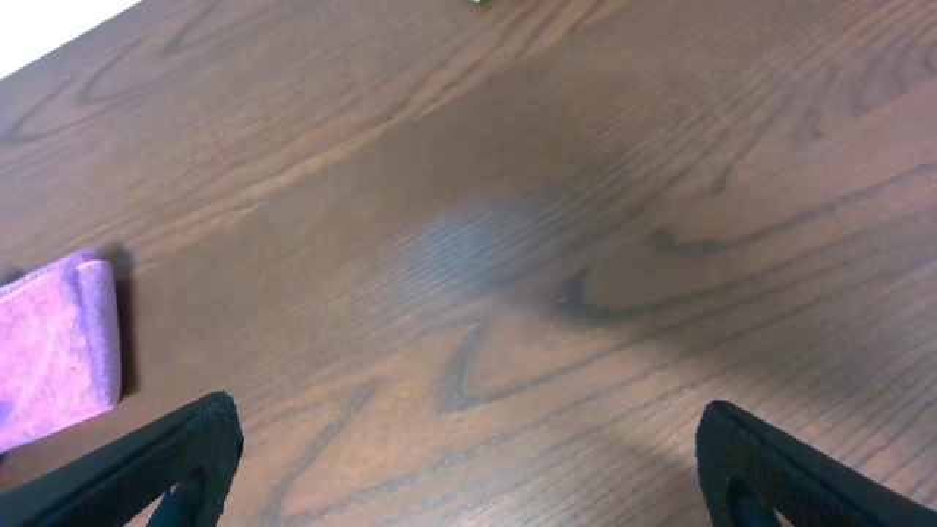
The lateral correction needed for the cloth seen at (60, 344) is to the left.
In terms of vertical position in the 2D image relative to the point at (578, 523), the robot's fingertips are further up.
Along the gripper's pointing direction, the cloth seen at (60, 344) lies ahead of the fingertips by 21.3 centimeters.
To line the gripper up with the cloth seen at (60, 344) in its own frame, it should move 29.6 centimeters left and 12.7 centimeters down.
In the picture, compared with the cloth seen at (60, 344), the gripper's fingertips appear lower.
